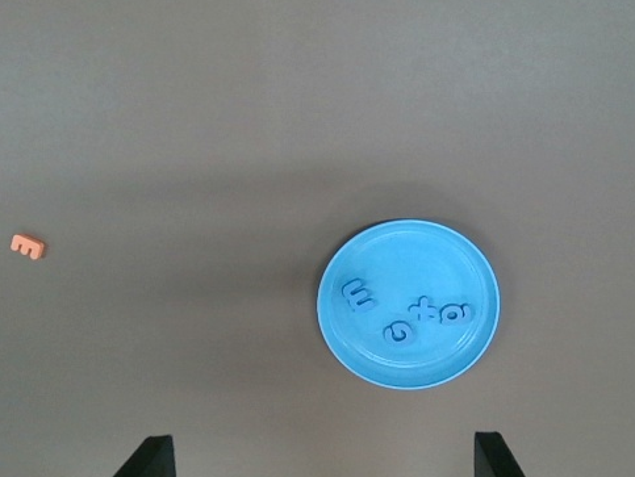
Prompt: Depth to the blue plate @ (408, 249), please.
A: 0.809 meters B: 0.545 meters
Response: B

Prompt: How far apart, point to point, are the point at (285, 256) and the blue plate @ (408, 249)?
A: 0.082 meters B: 0.135 meters C: 0.050 meters
Response: B

Prompt: camera to the point at (540, 59) longer than camera to the point at (163, 171)?
A: No B: Yes
Response: A

Prompt: how much deeper in the frame is the orange letter @ (26, 249) than the point at (347, 49)
A: 0.237 meters B: 0.147 meters C: 0.057 meters D: 0.091 meters
Response: D

Prompt: Camera distance of the point at (285, 256)?
A: 1.138 meters B: 2.274 meters C: 0.569 meters D: 0.285 meters
Response: C

Prompt: Camera distance of the point at (182, 162)?
A: 1.166 meters B: 0.558 meters
Response: B

Prompt: What depth would a depth sensor at the camera report for the point at (565, 205)?
A: 0.516 meters B: 0.781 meters
Response: A

